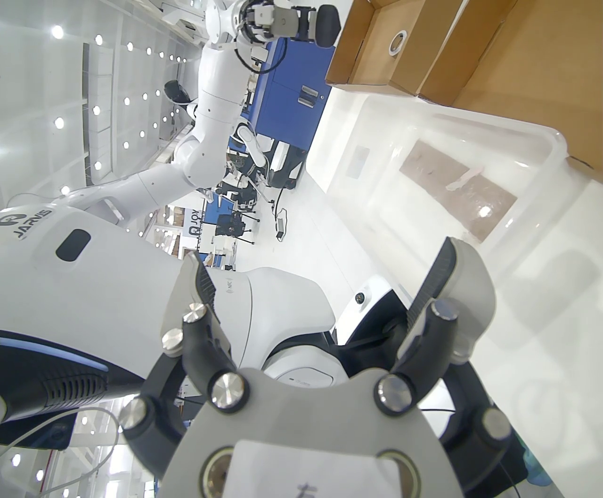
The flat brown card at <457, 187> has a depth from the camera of 31.0 cm.
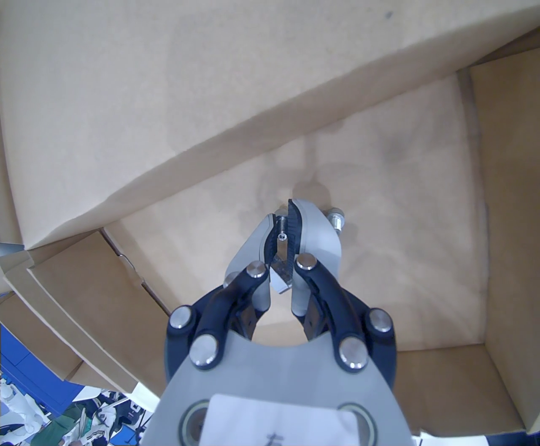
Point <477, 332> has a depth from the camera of 14.4 cm.
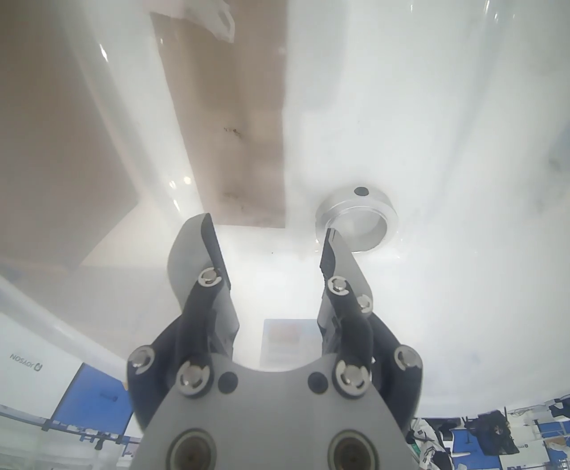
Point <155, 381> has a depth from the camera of 6.4 cm.
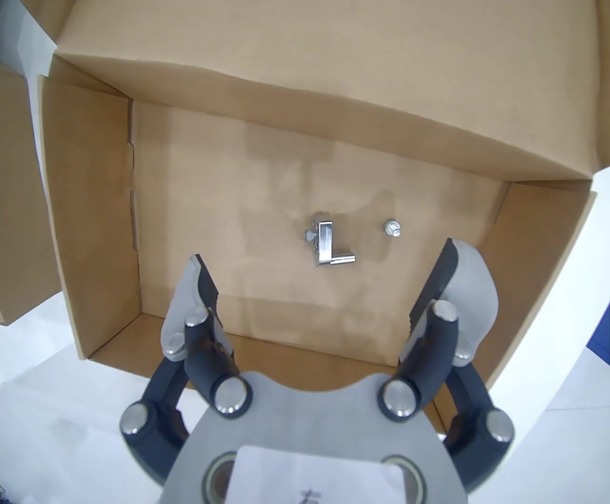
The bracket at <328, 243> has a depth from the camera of 17.1 cm.
